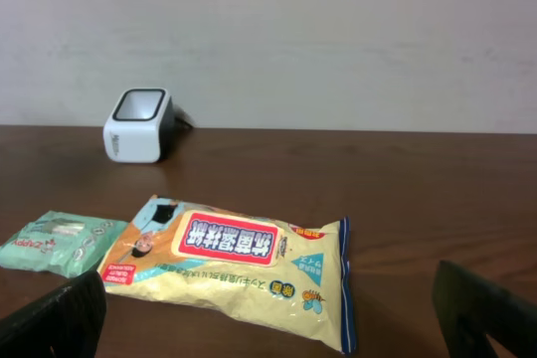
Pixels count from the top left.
In image coordinates, is the end effector's position left of the yellow pack? Return a boolean.
Answer:
False
Determine if the mint-green packet sits right or left of the yellow pack in the picture.
Answer:
Left
Would the fingertips end up short of the yellow pack if the gripper moved forward exactly 30 cm? Return a boolean.
Answer:
False
